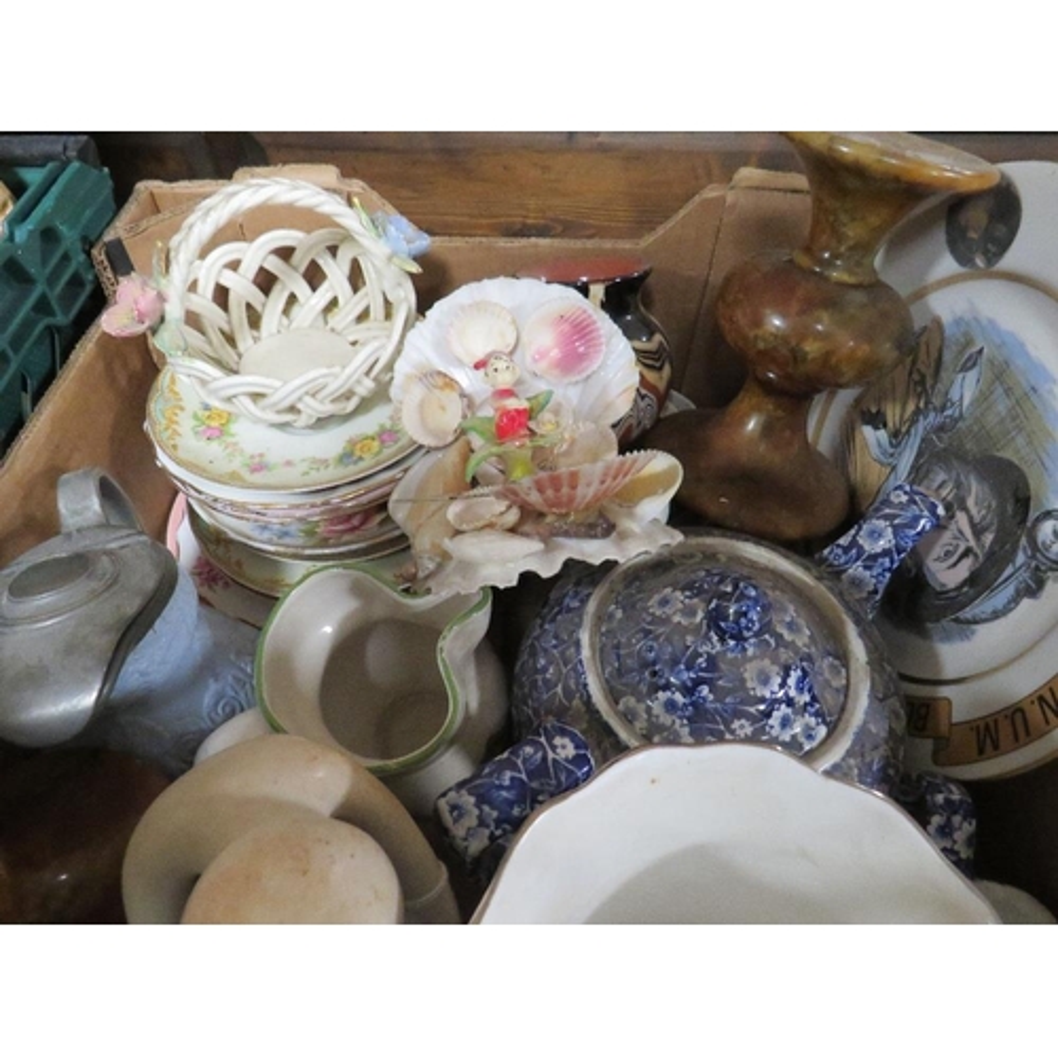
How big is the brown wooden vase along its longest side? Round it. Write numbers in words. Eight inches.
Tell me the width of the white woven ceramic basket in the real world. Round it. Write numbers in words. Five inches.
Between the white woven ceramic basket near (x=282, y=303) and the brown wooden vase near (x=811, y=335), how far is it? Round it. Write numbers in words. Eleven inches.
